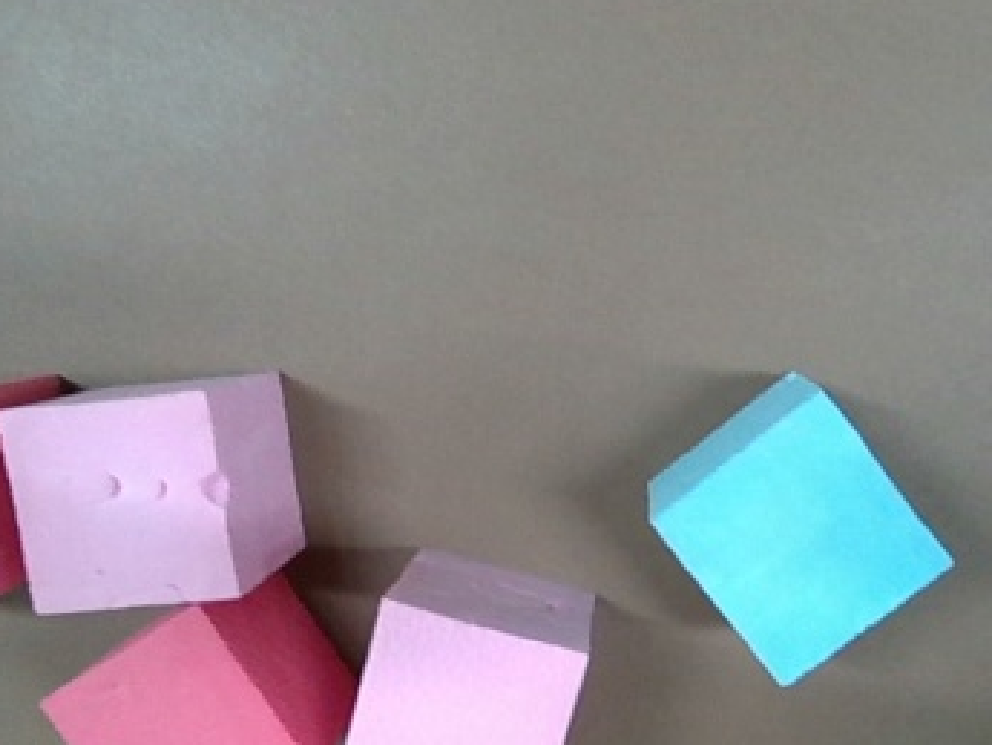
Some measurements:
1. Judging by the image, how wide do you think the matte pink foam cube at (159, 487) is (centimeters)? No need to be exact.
About 8 centimetres.
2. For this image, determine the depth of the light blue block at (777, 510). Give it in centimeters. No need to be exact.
About 30 centimetres.
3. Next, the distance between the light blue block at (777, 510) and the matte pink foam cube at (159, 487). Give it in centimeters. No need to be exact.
About 17 centimetres.
